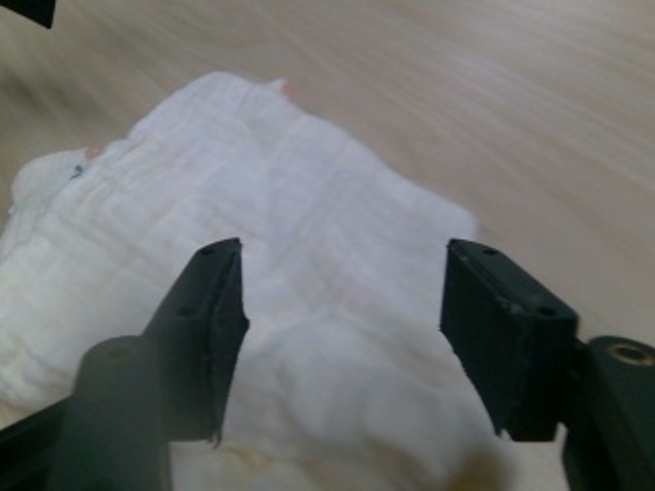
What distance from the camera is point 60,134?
0.226 meters

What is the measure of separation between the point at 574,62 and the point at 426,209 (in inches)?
4.72

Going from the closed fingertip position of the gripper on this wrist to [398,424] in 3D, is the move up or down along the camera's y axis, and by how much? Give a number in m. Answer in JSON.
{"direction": "down", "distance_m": 0.045}

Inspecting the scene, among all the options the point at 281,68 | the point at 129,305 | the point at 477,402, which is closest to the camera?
the point at 477,402

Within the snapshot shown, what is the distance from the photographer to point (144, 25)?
0.911ft

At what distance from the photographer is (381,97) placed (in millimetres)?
218

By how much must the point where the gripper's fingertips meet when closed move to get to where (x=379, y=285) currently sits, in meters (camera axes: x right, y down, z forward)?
(0.015, 0.007, 0.042)

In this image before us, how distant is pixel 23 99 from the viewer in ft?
0.810

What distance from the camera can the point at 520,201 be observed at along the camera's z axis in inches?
6.92

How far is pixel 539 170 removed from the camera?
7.21 inches

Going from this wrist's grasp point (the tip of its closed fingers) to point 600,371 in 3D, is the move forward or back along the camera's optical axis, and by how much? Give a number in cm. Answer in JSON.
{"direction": "back", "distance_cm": 4.8}

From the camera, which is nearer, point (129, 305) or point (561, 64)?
point (129, 305)

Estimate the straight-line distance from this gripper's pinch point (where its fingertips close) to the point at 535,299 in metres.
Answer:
0.049

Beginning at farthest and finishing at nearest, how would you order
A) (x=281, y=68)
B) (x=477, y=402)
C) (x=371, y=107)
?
(x=281, y=68) > (x=371, y=107) > (x=477, y=402)

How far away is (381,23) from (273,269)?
0.170 meters

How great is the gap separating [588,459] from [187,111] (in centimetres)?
19.0

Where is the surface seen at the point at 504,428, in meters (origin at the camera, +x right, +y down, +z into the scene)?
(0.030, 0.032, 0.078)

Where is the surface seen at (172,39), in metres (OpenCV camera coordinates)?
(-0.094, -0.125, 0.265)

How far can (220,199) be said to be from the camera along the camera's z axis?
17.1 cm

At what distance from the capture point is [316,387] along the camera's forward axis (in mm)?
139

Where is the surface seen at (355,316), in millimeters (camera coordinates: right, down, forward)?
(9, 24, 150)

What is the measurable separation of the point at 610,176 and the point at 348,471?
14.8 centimetres

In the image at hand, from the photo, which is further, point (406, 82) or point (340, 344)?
point (406, 82)

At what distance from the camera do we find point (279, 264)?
16.0cm

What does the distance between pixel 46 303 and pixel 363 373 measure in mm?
112

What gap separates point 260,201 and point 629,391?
0.441ft

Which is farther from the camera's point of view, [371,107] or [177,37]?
[177,37]
